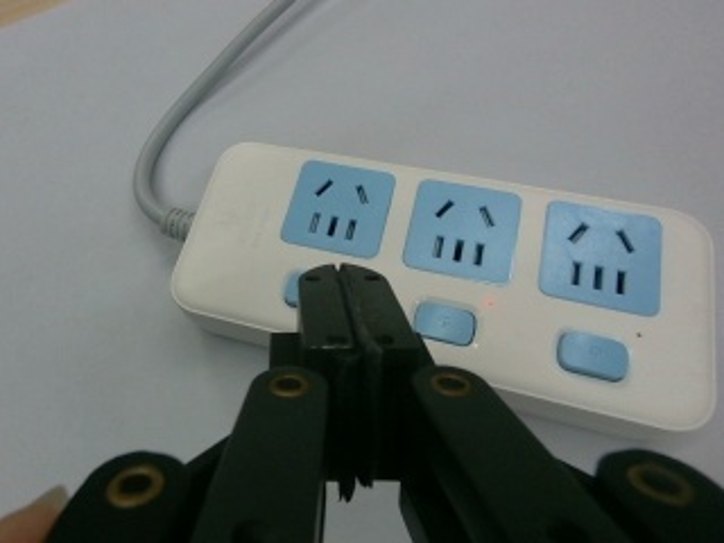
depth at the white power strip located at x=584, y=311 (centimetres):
14.7
